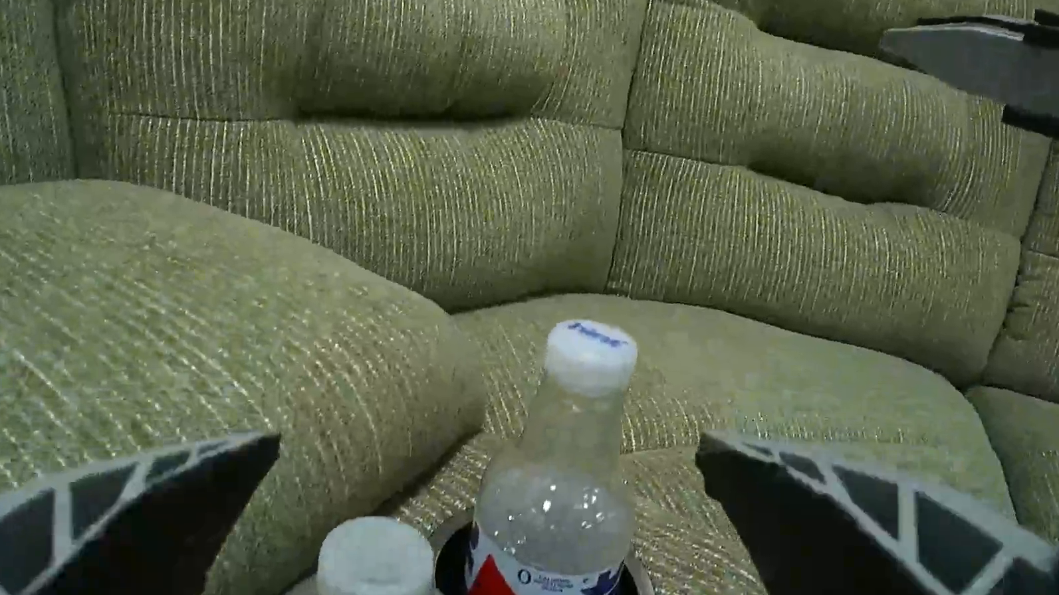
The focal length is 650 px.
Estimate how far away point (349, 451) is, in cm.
26.7
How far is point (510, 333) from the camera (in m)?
0.647
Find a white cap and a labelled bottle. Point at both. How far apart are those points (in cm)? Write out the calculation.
White cap: at (589, 358), depth ≈ 23.7 cm
Labelled bottle: at (554, 518), depth ≈ 24.7 cm
Difference in the image plane ≈ 6.5 cm
Depth difference = 24.7 - 23.7 = 1.0 cm
Total distance = sqrt(difference in the image plane^2 + depth difference^2) = sqrt(6.5^2 + 1.0^2) = 6.6 cm
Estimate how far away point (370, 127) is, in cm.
65.8
